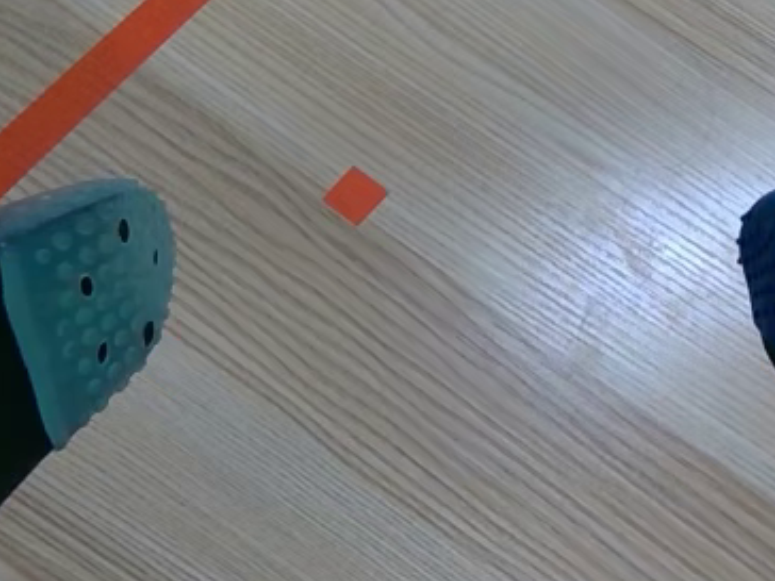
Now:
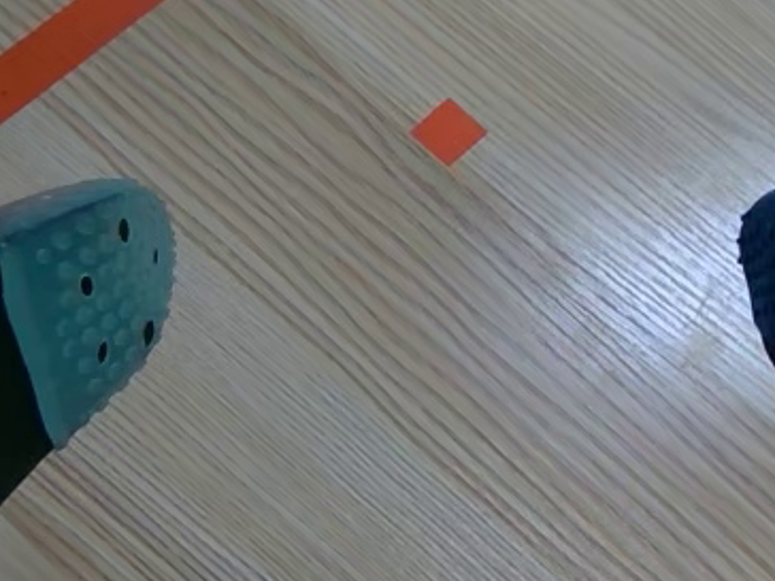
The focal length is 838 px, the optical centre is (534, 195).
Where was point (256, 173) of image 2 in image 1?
[192, 249]
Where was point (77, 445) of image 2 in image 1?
[60, 496]
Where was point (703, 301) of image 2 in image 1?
[584, 318]
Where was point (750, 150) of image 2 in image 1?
[617, 183]
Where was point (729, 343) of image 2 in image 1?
[607, 352]
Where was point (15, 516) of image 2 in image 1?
[13, 559]
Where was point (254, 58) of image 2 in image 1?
[181, 149]
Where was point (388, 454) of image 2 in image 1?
[324, 476]
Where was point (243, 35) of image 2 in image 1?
[170, 129]
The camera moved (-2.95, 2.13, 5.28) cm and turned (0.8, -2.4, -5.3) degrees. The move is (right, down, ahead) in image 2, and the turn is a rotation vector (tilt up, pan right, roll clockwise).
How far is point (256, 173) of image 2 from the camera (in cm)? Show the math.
Same point in image 1: (192, 249)
Lens distortion: small
With the camera's turn undone = (192, 249) rotated by (-0.8, 2.4, 5.3) degrees = (228, 230)
Disparity in y = 230 − 173 = 57 px
Pixels from centre = 230 − 195 = 35 px
Depth = (focal length × move down − pixels from centre × move ahead) ÷ disparity = (838 × 2.13 − 35 × 5.28) ÷ 57 = (1784.94 − 184.8) ÷ 57 = 1600.14 ÷ 57 = 28.1 cm
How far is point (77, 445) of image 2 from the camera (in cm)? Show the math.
Same point in image 1: (60, 496)
Lens distortion: too large to triangulate
Estimated depth ≈ 24.0 cm
